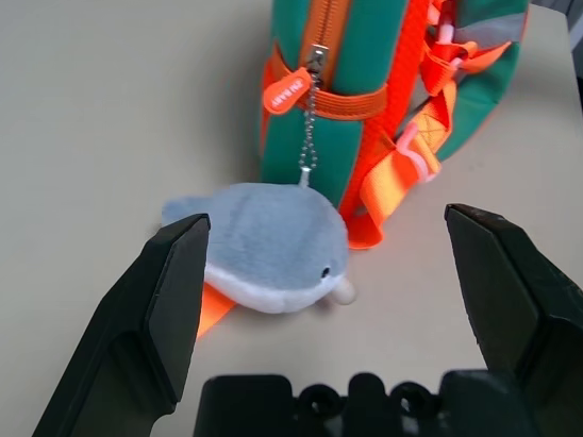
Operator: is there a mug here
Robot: no
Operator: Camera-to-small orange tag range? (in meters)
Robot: 0.196
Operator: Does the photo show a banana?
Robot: no
